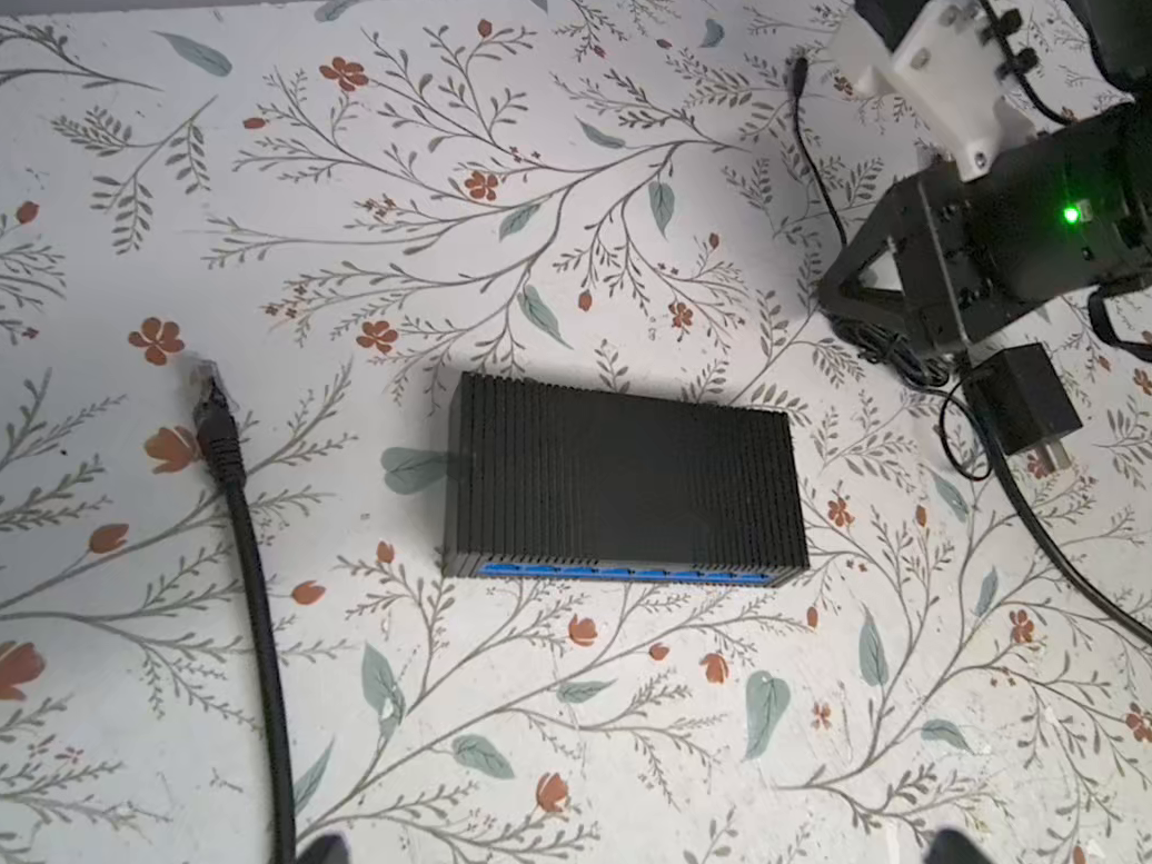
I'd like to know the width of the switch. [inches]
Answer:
2.7in
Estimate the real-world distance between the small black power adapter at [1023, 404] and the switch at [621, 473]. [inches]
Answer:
9.1in
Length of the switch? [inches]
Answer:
5.7in
